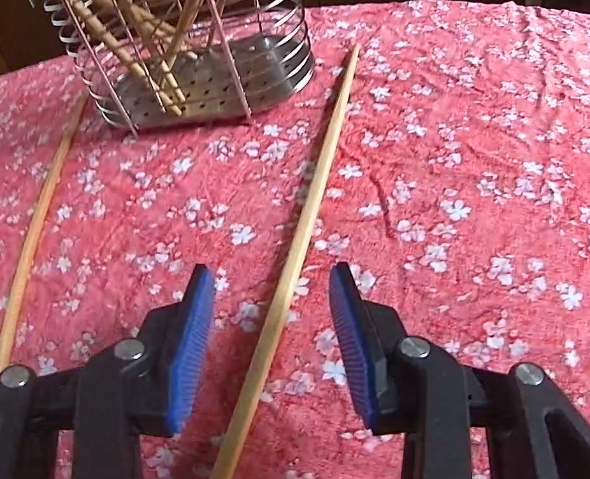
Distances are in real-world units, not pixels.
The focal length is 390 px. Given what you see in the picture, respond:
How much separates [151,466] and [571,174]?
0.222 metres

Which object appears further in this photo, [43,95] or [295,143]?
[43,95]

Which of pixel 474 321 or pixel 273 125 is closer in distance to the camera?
pixel 474 321

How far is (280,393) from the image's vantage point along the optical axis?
0.130m

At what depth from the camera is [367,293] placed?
0.478 ft

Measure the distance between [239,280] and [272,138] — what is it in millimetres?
84

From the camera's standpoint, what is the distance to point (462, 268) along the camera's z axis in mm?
144

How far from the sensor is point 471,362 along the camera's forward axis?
124 mm

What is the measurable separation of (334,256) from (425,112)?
0.100 m

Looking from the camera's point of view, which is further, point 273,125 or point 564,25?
point 564,25

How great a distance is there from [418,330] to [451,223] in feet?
0.164

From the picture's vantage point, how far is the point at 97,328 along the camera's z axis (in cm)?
15.2

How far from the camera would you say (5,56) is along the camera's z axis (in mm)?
1316

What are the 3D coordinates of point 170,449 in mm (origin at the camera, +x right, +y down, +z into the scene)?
(-43, 77, 122)

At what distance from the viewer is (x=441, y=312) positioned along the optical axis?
0.447ft

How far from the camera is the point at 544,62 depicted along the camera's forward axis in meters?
0.207

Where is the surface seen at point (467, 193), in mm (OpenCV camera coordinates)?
(78, -19, 164)

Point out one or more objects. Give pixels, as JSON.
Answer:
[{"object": "wire utensil holder", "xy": [197, 32]}]
